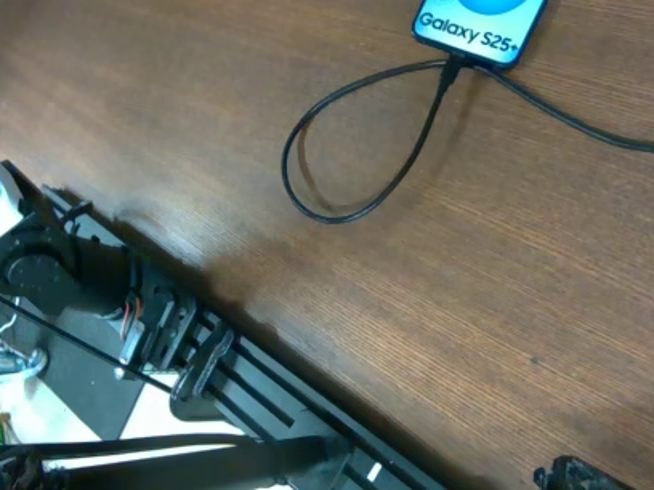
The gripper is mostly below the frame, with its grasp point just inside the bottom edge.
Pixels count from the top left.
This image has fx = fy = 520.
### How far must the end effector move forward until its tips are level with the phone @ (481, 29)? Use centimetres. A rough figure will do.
32 centimetres.

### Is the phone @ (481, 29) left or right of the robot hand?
Right.

